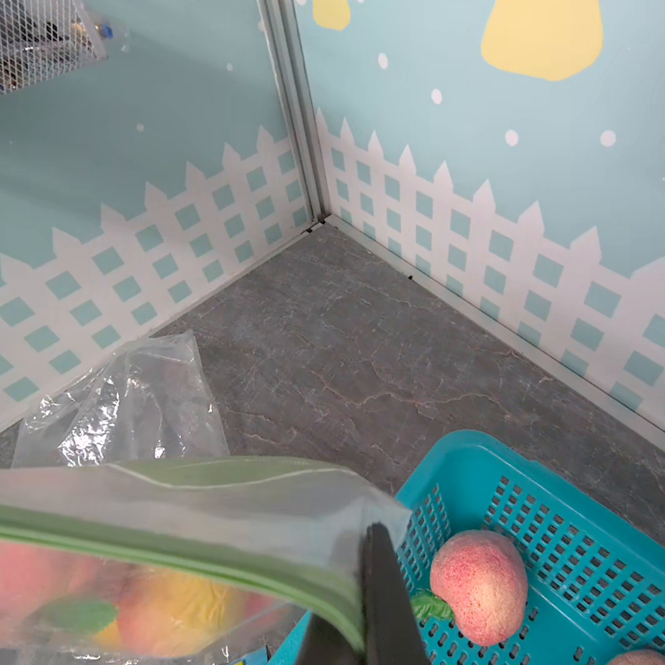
Input: Estimate the distance between the camera and the peach at pixel 476,575. Answer in centimeters.
Output: 30.4
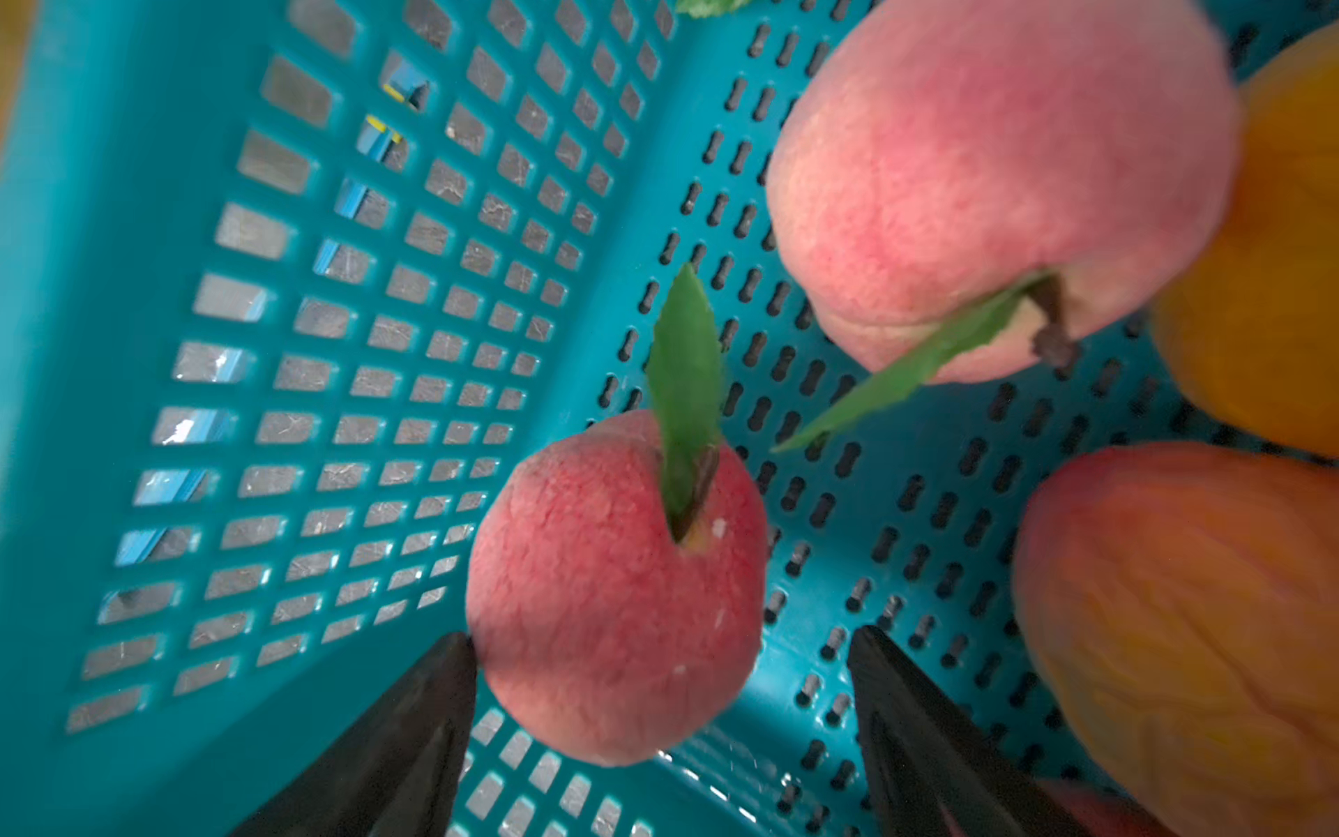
Input: Estimate the distance between the camera and the red peach at pixel 616,620. Answer in centimeters.
Output: 8.4
